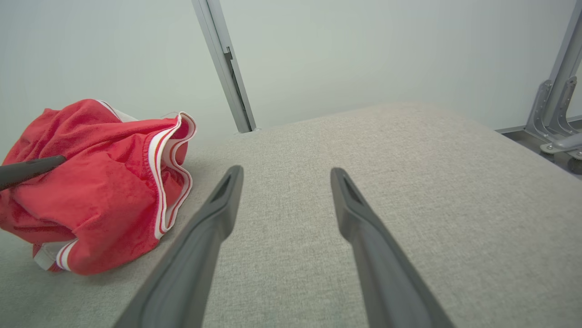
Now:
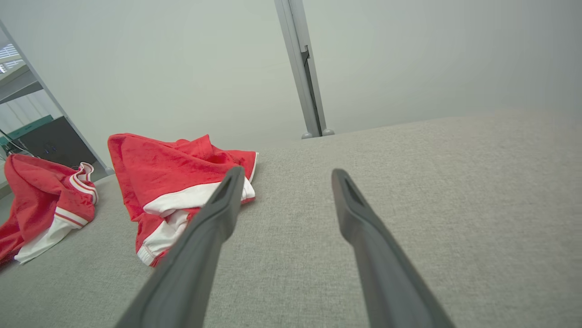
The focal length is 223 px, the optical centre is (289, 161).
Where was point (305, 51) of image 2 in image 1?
[228, 52]
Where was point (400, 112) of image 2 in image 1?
[321, 109]
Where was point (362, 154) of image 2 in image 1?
[272, 144]
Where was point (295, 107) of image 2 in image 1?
[223, 107]
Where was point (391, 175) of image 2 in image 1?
[292, 159]
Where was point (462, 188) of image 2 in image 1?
[345, 163]
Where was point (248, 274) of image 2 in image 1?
[150, 261]
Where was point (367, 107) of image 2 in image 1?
[291, 105]
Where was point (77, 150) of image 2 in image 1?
out of view
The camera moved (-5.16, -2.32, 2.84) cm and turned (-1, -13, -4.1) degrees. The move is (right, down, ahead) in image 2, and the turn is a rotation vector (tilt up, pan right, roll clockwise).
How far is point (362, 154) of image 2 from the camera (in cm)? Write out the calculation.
Match in image 1: (272, 144)
Lens distortion: small
Corrected for the turn = (272, 144) rotated by (1, 13, 4.1) degrees = (324, 141)
Shift in x = 324 - 362 = -38 px
Pixels from centre = 324 - 289 = 35 px
Depth = (focal length · move right - pixels from centre · move ahead) / shift = (223 · (-5.16) - 35 · 2.84) / (-38) = (-1150.68 - 99.4) / (-38) = -1250.08 / (-38) = 32.9 cm
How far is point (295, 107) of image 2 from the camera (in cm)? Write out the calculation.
Match in image 1: (223, 107)
Lens distortion: small
Corrected for the turn = (223, 107) rotated by (1, 13, 4.1) degrees = (279, 102)
Shift in x = 279 - 295 = -16 px
Pixels from centre = 279 - 289 = -10 px
Depth = (focal length · move right - pixels from centre · move ahead) / shift = (223 · (-5.16) - (-10) · 2.84) / (-16) = (-1150.68 - (-28.4)) / (-16) = -1122.28 / (-16) = 70.1 cm
